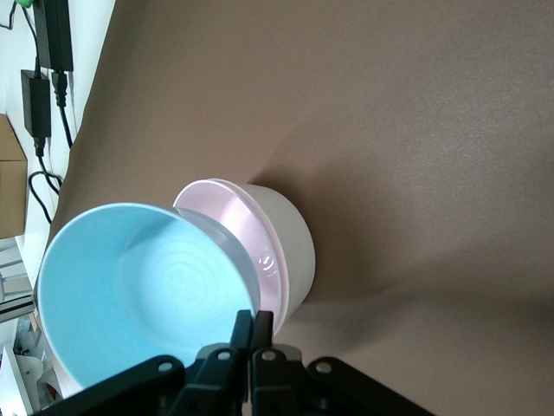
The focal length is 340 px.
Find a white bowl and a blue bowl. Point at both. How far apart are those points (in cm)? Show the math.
White bowl: pixel (289, 247), depth ≈ 19.9 cm
Blue bowl: pixel (143, 299), depth ≈ 19.9 cm
Gap in the image plane ≈ 9.3 cm
Depth gap = 19.9 - 19.9 = 0.0 cm
Straight-line distance = √(gap in the image plane² + depth gap²) = √(9.3² + 0.0²) = 9.3 cm
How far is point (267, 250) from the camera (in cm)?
19.4
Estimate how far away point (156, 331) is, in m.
0.20
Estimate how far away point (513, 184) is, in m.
0.15
